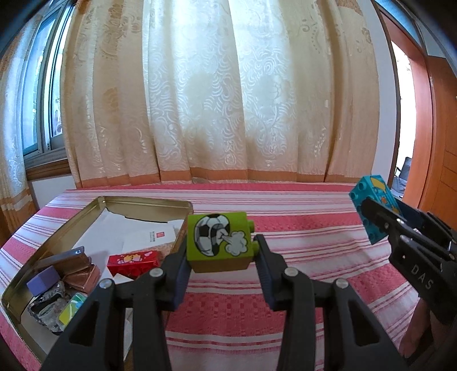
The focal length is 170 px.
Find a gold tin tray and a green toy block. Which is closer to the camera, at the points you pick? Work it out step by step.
Gold tin tray: pixel (145, 207), depth ≈ 28.5 cm
Green toy block: pixel (219, 242), depth ≈ 9.8 cm
Depths: 9.8 < 28.5
Closer to the camera: green toy block
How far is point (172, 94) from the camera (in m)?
0.367
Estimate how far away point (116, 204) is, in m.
0.288
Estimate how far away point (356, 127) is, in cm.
41.5
